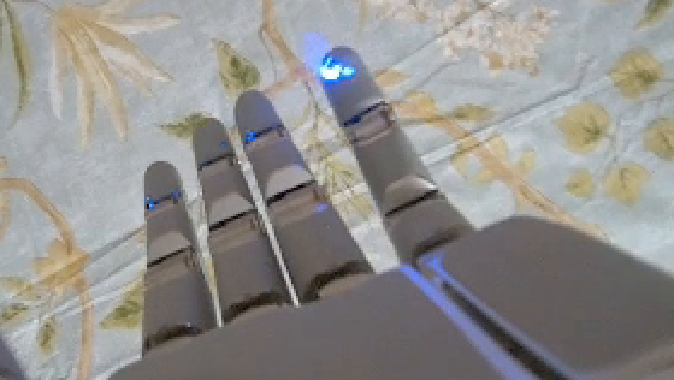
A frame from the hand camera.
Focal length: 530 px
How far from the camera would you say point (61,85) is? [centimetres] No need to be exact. 37
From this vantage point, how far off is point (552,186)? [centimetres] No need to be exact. 42
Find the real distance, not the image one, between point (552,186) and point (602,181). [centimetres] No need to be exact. 3
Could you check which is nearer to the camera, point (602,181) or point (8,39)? point (8,39)
